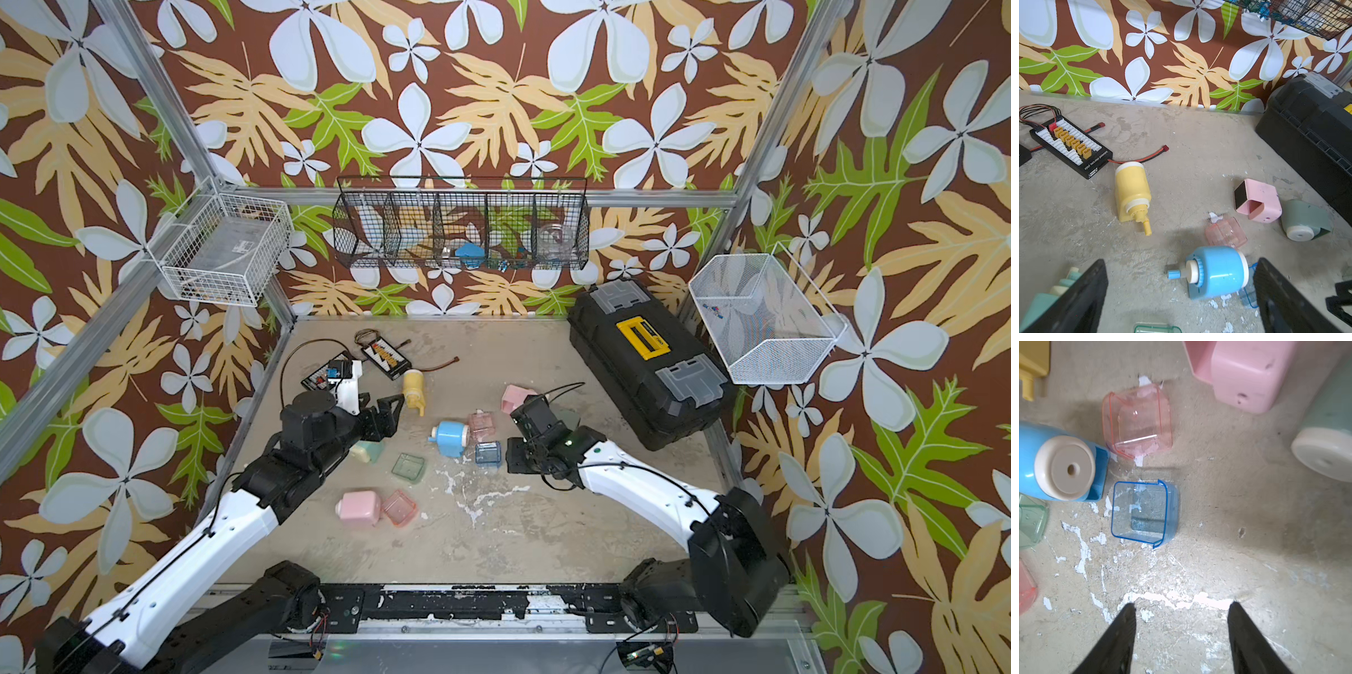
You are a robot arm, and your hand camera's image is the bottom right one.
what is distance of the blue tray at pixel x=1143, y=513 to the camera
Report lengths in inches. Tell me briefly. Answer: The range from the camera to the blue tray at pixel x=1143, y=513 is 7.8 inches.
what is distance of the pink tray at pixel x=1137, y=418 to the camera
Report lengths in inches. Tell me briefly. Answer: The range from the camera to the pink tray at pixel x=1137, y=418 is 7.8 inches.
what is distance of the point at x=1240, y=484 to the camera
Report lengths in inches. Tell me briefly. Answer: The range from the camera to the point at x=1240, y=484 is 6.8 inches.
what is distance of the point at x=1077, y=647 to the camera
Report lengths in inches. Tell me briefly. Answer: The range from the camera to the point at x=1077, y=647 is 8.8 inches.
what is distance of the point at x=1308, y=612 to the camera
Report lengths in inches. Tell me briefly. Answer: The range from the camera to the point at x=1308, y=612 is 6.2 inches.
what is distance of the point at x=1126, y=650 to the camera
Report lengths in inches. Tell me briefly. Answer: The range from the camera to the point at x=1126, y=650 is 3.1 inches.
